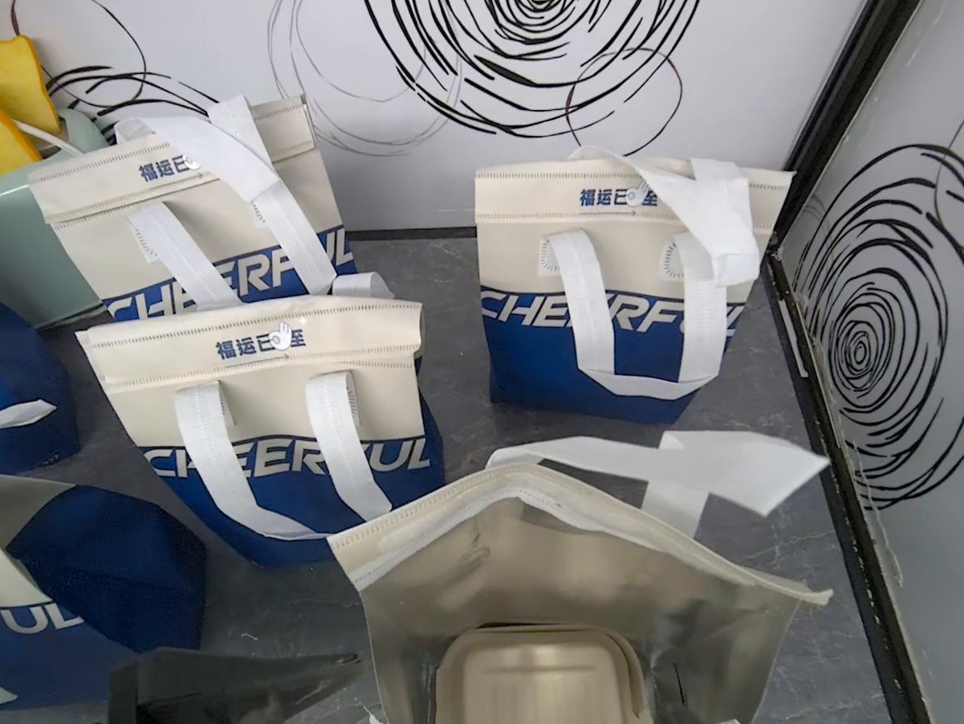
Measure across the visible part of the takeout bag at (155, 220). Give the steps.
Actual size ≈ 19.4 cm
Opposite edges: (60, 240), (330, 186)
Size in pixels = √((330 - 60)² + (240 - 186)²) = 275 px
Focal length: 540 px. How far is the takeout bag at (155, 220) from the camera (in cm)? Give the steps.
Distance = focal length × actual size / size in pixels = 540 × 19.4 / 275 = 38.1 cm
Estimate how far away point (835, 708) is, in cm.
43.0
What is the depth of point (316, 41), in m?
0.550
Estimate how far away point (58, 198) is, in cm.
37.0
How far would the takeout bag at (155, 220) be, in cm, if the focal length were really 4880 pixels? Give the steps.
Distance = focal length × actual size / size in pixels = 4880 × 19.4 / 275 = 344.3 cm
